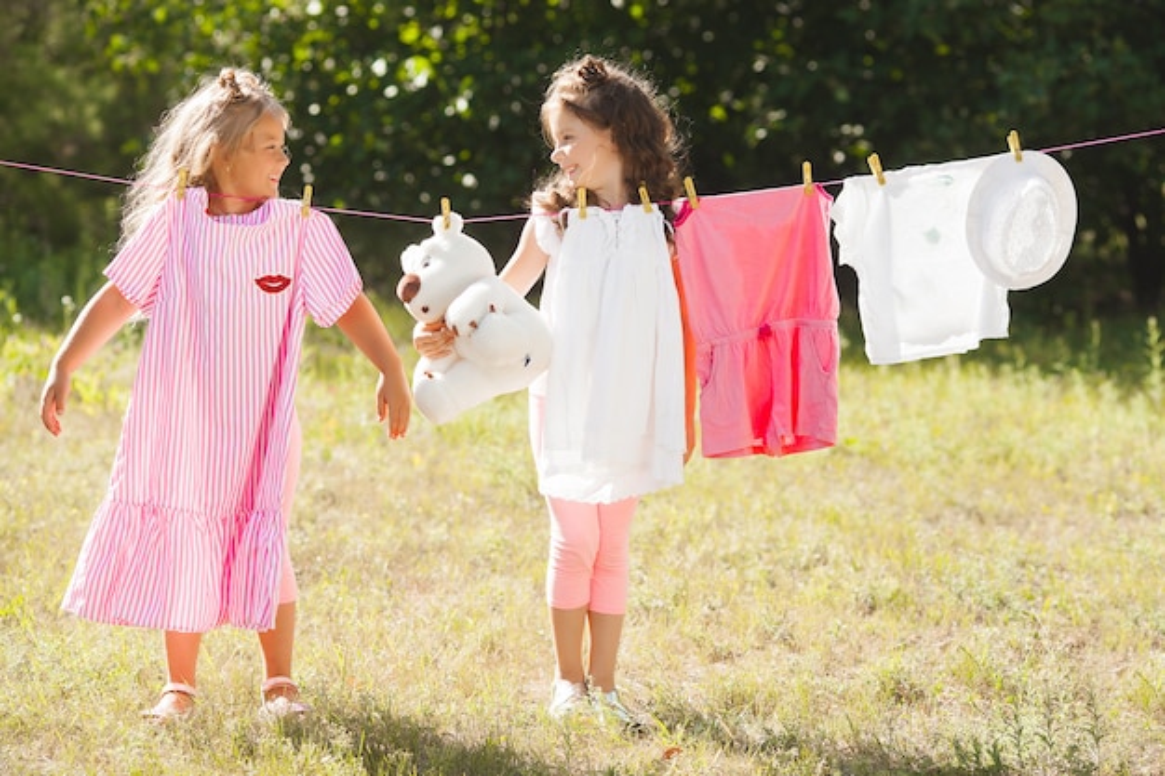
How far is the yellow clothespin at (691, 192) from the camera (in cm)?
769.5
